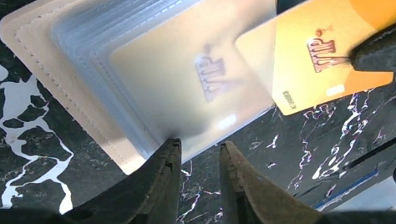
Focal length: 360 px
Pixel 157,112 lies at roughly 13cm from the camera.
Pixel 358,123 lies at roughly 29cm from the camera.
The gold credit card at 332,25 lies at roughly 12cm from the camera.
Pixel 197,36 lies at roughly 11cm from the camera.
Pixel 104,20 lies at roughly 10cm from the camera.
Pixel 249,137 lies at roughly 22cm from the camera.
